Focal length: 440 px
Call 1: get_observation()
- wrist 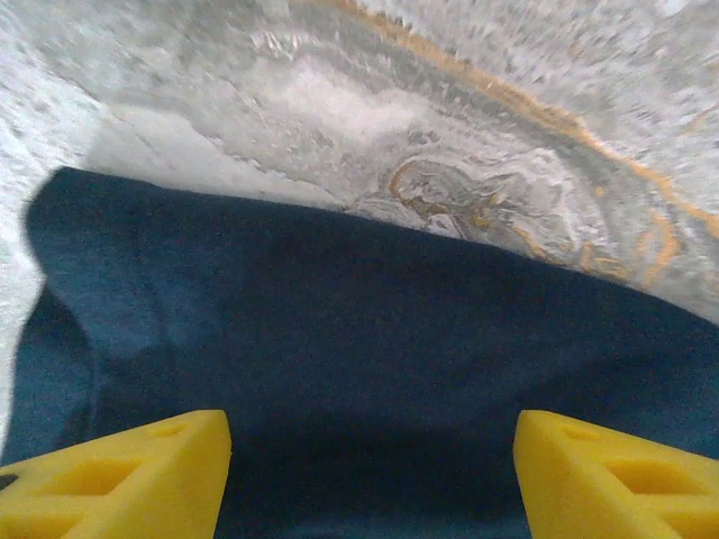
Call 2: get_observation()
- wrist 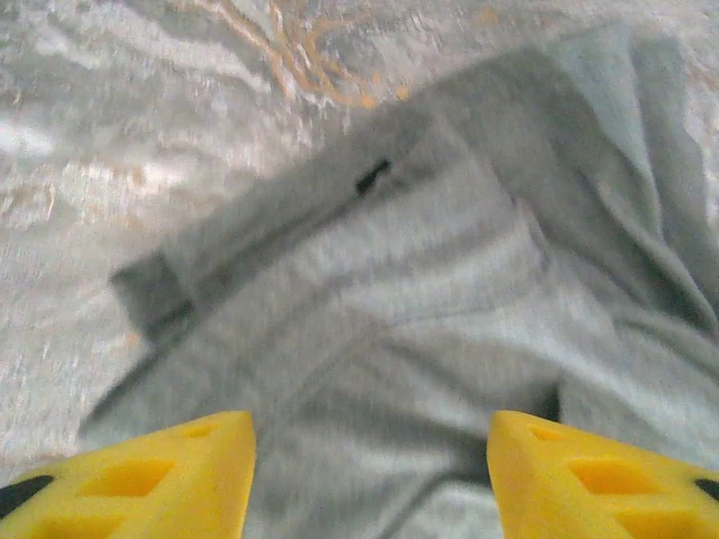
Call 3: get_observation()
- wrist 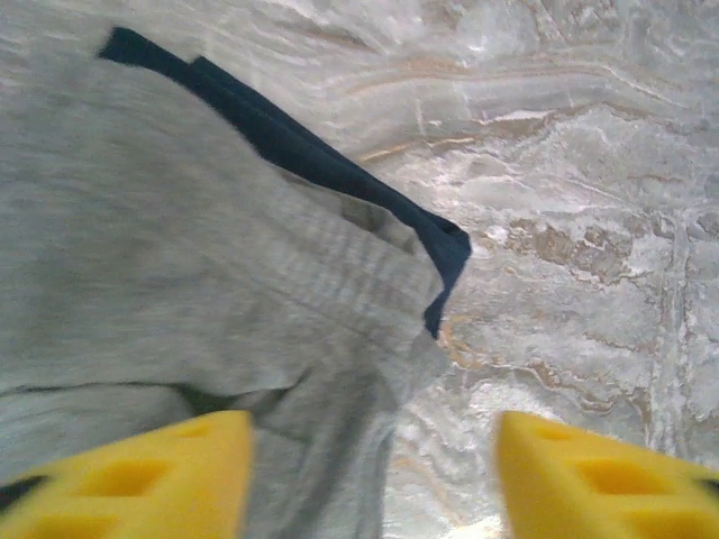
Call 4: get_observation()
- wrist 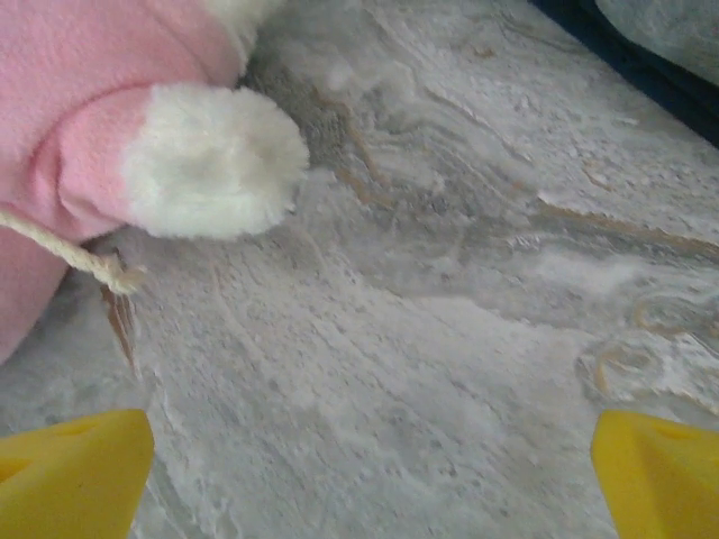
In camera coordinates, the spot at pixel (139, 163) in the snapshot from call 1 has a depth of 12.2cm.
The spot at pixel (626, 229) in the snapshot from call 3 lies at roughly 35.2cm from the camera.
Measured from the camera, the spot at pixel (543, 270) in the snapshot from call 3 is 32.1cm away.
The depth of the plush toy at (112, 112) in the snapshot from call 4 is 12.9cm.
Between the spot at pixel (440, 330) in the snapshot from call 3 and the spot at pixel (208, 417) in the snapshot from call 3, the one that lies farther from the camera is the spot at pixel (440, 330) in the snapshot from call 3.
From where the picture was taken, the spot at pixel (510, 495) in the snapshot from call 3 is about 8.5cm away.
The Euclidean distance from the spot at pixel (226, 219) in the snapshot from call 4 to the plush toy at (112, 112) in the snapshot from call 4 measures 4.5cm.
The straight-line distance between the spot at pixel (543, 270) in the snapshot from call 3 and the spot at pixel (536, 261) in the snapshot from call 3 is 0.9cm.
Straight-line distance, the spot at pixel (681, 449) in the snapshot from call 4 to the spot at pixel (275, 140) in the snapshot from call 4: 12.0cm.
